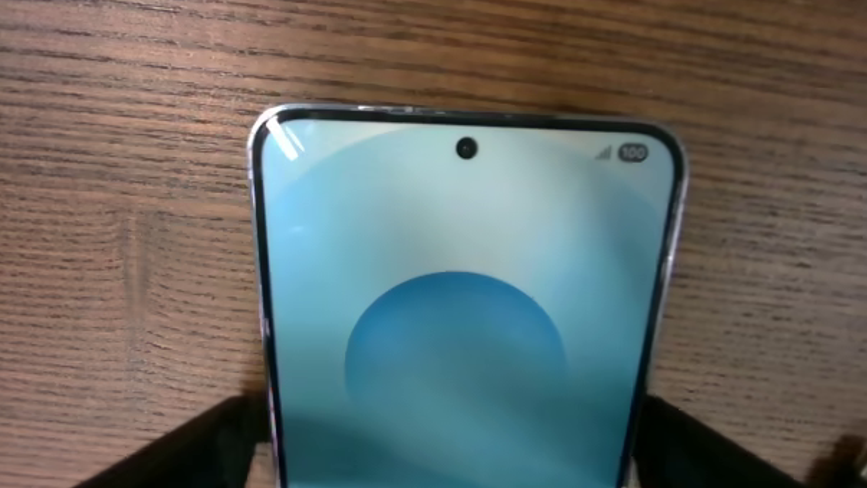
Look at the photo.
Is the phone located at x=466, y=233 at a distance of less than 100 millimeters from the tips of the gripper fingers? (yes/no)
yes
